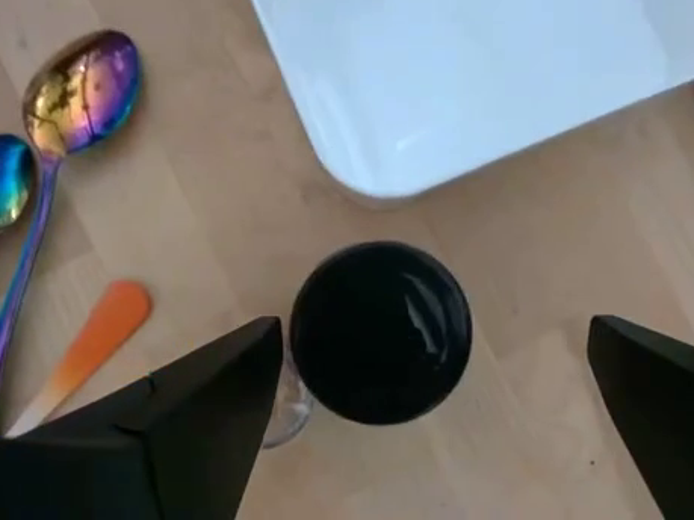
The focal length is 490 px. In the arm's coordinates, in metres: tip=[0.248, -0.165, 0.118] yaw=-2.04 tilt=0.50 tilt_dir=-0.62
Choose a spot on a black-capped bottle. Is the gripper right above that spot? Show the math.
Black-capped bottle: pixel (383, 334)
Where the gripper would land: (430, 332)
Gap right in the picture: about -0.011 m
Gap up in the picture: about -0.001 m
Picture right, in the arm's axes = (cos(yaw), sin(yaw)) = (cos(-2.04), sin(-2.04)) = (-0.452, -0.892)
Picture up, in the arm's axes = (-sin(yaw), cos(yaw)) = (0.892, -0.452)
Move = gap right * picture right + gap up * picture up = -0.011 * (-0.452, -0.892) + (-0.001) * (0.892, -0.452) = (0.004, 0.010) m
Target = tip + move = (0.248, -0.165) + (0.004, 0.010) = (0.252, -0.155) m
Length of the move = sqrt(0.004^2 + 0.010^2) = 0.011 m
Lined up (within 0.02 m)? 0.011 < 0.02, so yes
